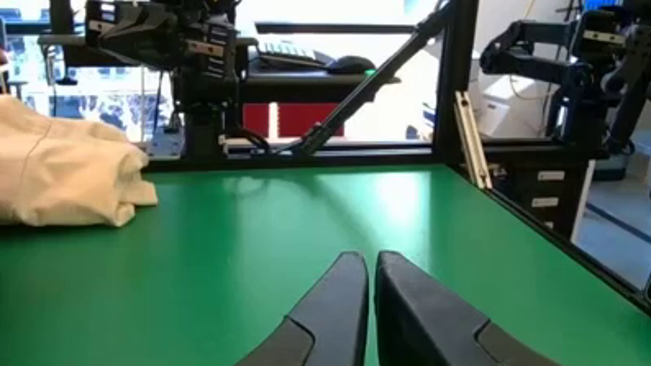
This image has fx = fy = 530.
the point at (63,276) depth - 460 millimetres
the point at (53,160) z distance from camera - 555 millimetres
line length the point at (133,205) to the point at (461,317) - 592 millimetres
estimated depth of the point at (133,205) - 614 millimetres
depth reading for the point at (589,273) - 506 millimetres
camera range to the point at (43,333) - 381 millimetres
